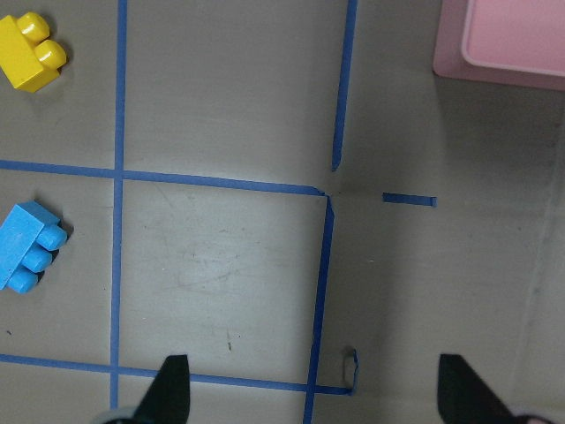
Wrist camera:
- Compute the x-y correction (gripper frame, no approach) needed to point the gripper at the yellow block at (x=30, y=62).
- Left by 271 mm, then up by 181 mm
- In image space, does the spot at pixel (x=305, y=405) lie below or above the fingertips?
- Below
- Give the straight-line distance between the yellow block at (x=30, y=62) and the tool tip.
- About 424 mm
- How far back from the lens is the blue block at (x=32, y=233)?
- About 441 mm
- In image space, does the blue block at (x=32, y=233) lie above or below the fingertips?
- Above
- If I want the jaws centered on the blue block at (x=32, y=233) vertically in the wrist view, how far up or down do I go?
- Up by 4 mm
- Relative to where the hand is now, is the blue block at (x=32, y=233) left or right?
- Left
